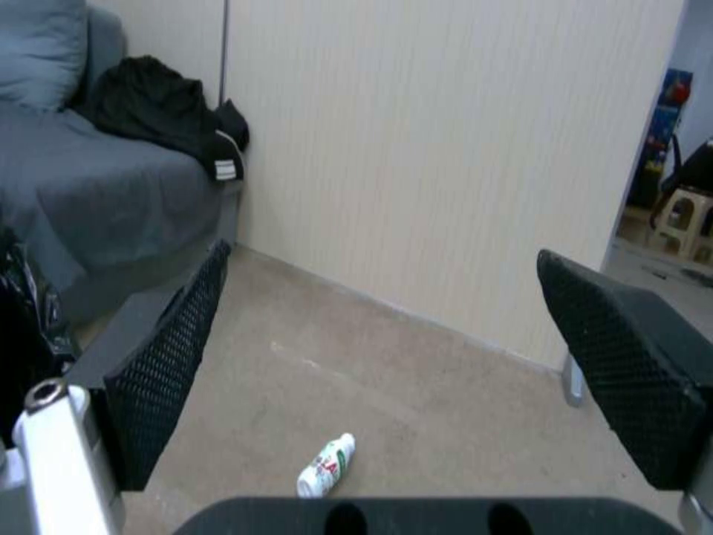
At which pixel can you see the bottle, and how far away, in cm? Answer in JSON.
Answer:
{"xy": [325, 467], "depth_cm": 62.6}

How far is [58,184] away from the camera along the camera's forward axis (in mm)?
709

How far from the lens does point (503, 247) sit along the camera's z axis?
1140mm

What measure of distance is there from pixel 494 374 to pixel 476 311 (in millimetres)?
178

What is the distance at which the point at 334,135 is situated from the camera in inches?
48.37

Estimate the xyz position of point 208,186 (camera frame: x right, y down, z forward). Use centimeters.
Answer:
(-46.3, -18.8, 112.7)

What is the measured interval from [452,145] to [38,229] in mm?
1016

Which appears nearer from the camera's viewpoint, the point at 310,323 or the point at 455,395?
the point at 455,395

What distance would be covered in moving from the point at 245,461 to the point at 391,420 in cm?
32.6

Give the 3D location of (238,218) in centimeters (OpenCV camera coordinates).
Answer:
(-45.5, -14.0, 138.5)

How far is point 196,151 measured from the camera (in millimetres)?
1099

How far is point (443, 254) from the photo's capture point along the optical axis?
1.20 metres

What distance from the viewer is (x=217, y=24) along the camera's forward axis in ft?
4.15

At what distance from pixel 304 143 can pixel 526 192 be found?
0.72 meters

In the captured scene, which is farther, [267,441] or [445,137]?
[445,137]

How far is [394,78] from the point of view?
3.731 ft

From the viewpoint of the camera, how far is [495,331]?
119.5 centimetres

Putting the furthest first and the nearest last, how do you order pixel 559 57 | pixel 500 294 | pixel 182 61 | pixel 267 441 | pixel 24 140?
pixel 182 61
pixel 500 294
pixel 559 57
pixel 24 140
pixel 267 441
